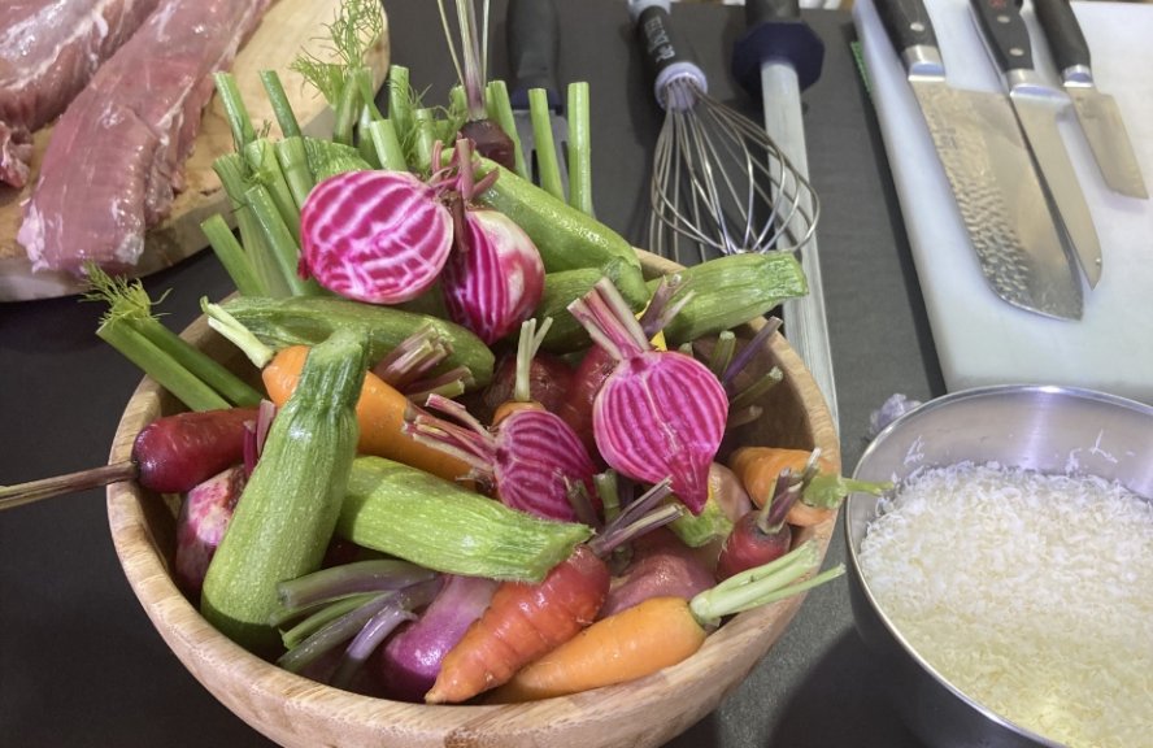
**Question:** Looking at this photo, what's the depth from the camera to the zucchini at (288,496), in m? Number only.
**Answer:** 0.558

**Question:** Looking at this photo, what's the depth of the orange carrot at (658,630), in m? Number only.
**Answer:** 0.560

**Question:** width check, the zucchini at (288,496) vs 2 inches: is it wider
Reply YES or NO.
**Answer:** NO.

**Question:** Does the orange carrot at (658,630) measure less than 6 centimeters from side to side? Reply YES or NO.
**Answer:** YES.

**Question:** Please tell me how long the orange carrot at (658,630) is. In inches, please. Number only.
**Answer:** 6.1

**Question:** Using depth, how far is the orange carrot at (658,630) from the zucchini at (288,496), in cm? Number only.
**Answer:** 16.1

